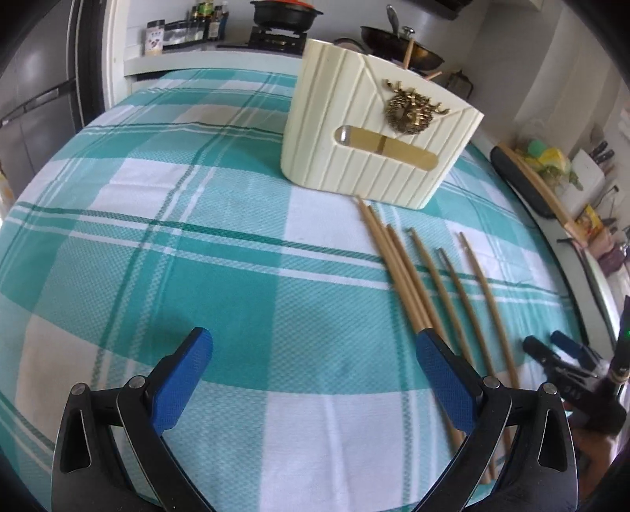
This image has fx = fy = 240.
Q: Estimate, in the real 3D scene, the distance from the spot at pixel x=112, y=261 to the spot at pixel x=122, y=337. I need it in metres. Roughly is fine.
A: 0.05 metres
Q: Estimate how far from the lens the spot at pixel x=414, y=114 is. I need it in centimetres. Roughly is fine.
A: 14 centimetres
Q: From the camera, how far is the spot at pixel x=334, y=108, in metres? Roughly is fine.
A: 0.15 metres
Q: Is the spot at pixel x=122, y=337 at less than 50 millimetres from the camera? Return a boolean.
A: false
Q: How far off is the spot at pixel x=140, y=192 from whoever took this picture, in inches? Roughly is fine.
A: 6 inches
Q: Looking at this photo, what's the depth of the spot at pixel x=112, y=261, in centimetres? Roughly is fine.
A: 12 centimetres
